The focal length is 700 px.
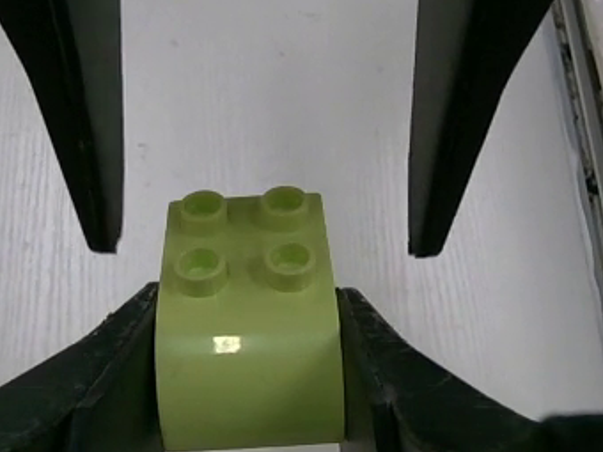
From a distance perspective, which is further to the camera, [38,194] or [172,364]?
[38,194]

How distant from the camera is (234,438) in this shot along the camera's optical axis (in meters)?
0.12

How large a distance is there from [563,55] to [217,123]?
23.9cm

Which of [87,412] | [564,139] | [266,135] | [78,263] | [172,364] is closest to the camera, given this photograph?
[87,412]

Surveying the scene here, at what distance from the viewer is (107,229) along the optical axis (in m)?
0.14

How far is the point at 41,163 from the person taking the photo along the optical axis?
37.8 cm

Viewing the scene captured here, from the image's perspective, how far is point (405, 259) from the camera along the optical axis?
0.40m

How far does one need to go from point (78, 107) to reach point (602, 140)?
0.41 metres

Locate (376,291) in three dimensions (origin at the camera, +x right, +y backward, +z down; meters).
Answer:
(0.042, -0.390, 0.037)

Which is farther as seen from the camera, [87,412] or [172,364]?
[172,364]

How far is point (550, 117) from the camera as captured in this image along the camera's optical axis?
0.45m

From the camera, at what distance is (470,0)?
0.371 ft

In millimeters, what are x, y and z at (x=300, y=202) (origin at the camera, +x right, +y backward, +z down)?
(0, -139, -5)

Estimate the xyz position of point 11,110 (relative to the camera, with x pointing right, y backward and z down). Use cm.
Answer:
(-16.3, -38.3, -6.5)

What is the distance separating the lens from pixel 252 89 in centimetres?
41.4

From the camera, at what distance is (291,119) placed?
0.41m

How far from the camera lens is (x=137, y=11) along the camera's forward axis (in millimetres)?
416

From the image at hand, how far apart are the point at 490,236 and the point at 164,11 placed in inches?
9.37

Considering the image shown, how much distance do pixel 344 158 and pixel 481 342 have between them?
0.13 meters

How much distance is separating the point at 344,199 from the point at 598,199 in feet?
0.54

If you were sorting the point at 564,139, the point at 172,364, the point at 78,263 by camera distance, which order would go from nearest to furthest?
the point at 172,364, the point at 78,263, the point at 564,139

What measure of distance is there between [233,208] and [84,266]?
0.25 metres

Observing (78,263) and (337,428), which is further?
(78,263)
